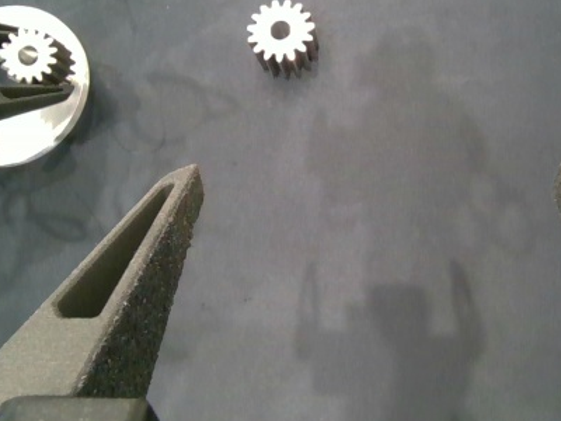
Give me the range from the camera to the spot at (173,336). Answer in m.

0.349 m.

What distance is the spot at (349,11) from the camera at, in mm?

357 mm.

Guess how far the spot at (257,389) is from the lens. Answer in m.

0.331 m.

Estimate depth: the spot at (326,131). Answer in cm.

34.7 cm.

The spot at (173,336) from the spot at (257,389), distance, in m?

0.074 m.

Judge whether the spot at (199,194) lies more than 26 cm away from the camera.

No.

